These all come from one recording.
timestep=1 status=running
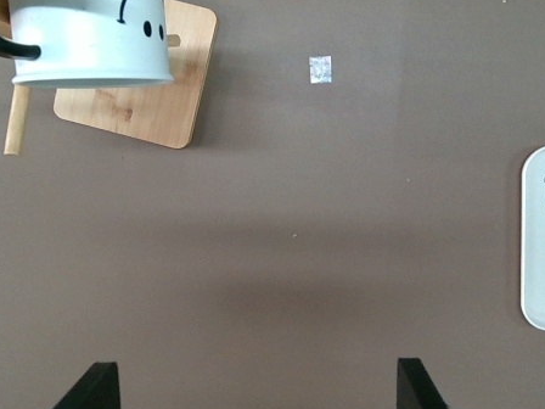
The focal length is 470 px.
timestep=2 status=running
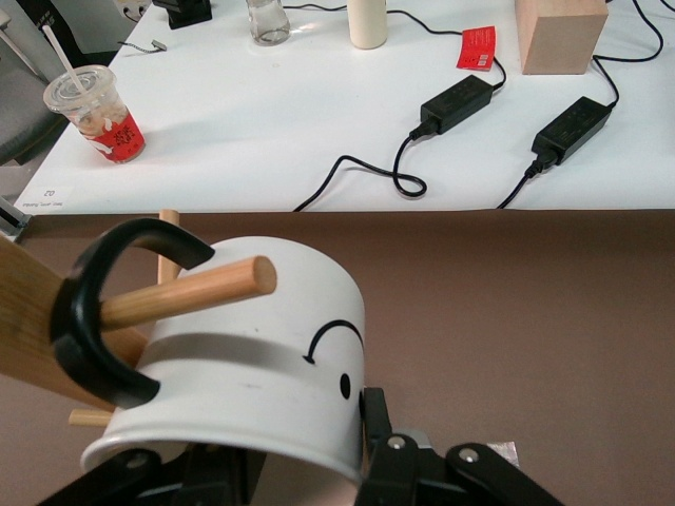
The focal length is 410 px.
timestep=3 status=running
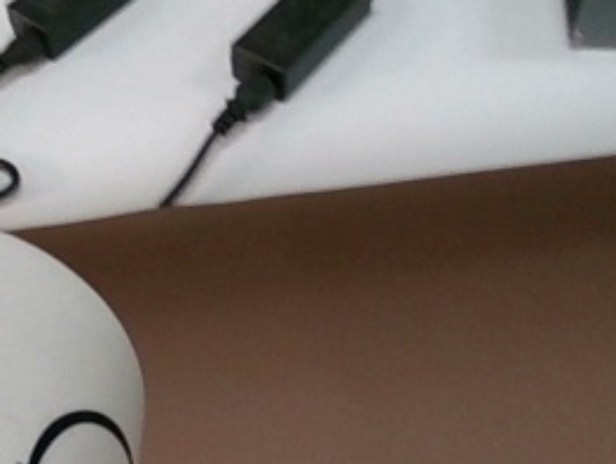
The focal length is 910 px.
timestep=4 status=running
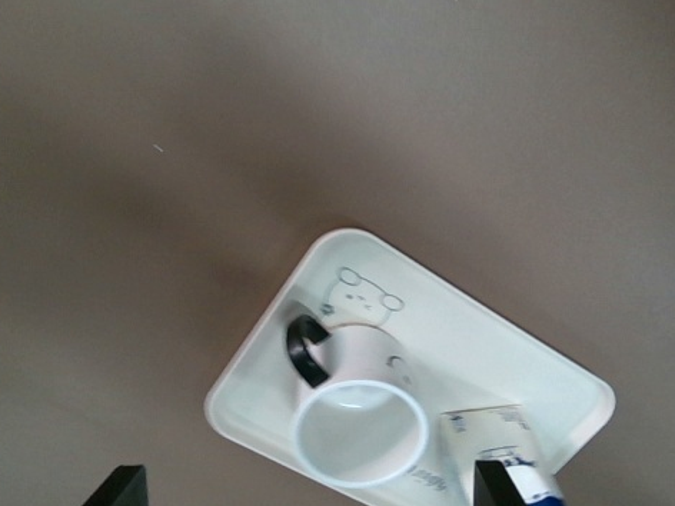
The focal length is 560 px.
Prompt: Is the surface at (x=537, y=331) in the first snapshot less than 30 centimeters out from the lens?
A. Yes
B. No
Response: B

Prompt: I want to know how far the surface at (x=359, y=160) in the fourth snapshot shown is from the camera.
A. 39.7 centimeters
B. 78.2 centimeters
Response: A

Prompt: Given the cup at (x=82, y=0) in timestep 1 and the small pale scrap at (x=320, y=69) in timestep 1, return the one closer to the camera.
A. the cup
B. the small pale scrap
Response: A

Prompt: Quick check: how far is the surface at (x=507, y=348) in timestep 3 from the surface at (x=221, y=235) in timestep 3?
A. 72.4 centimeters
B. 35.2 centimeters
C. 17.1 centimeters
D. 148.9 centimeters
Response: C

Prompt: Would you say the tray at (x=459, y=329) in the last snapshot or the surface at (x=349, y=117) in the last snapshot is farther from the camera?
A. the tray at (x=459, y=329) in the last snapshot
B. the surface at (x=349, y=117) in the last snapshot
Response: A

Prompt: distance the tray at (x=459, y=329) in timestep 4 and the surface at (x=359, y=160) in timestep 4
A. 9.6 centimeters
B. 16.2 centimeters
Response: B

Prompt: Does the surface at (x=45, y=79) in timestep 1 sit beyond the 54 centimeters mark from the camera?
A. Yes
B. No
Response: B

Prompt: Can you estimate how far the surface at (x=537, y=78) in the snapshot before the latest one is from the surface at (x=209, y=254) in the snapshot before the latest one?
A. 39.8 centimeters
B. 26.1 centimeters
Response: B

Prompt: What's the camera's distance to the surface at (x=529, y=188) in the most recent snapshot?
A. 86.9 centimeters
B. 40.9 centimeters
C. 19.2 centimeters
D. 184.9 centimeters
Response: B

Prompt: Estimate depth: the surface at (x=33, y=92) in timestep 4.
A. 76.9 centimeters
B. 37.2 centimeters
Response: B

